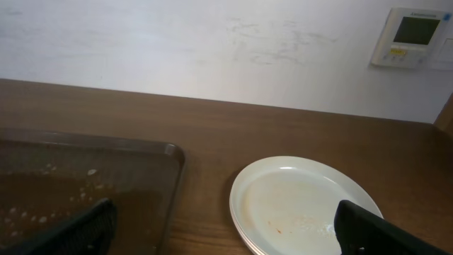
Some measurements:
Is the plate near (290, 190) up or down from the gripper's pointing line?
Down

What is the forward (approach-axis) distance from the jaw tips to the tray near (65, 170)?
208 mm

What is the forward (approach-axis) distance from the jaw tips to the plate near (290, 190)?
193 mm

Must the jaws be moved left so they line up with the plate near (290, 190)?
Nope

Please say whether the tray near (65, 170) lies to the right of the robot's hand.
Nope

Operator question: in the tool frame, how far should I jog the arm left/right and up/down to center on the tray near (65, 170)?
238 mm to the left / 129 mm down

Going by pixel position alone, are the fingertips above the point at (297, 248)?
Yep

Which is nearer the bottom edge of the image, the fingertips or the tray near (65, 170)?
The fingertips

